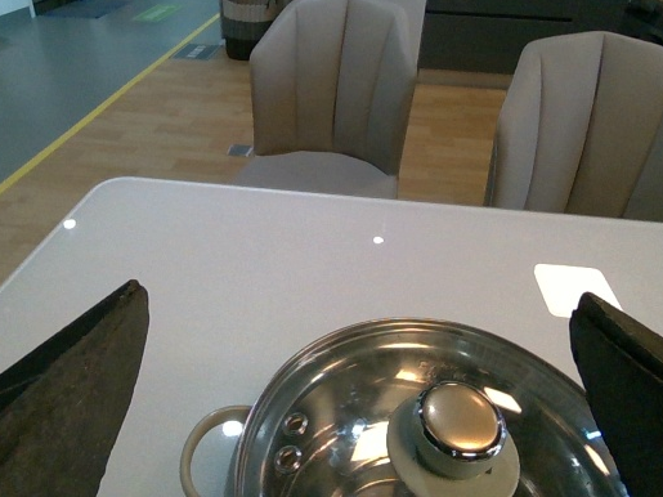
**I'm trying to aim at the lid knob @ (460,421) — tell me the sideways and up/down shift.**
69 millimetres to the right; 165 millimetres down

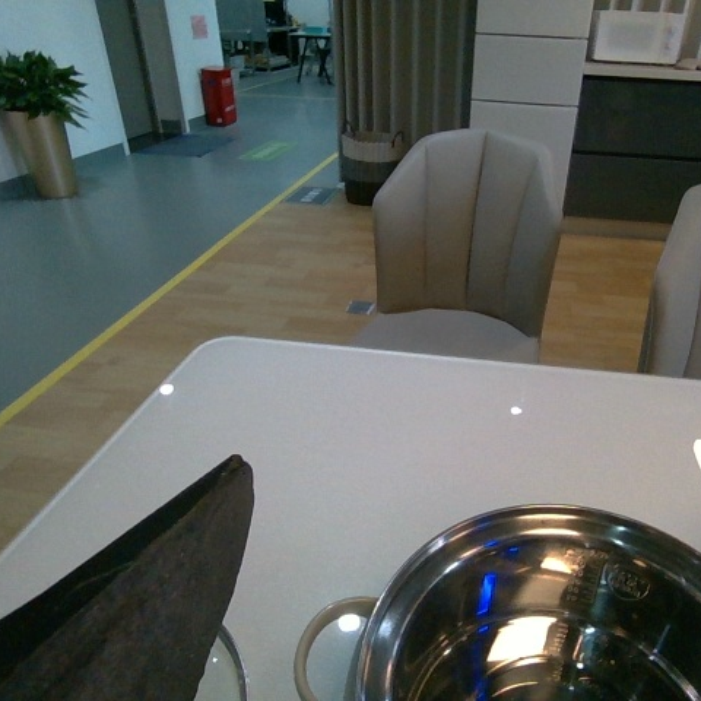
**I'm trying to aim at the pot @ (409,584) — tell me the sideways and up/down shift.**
24 millimetres to the left; 214 millimetres down

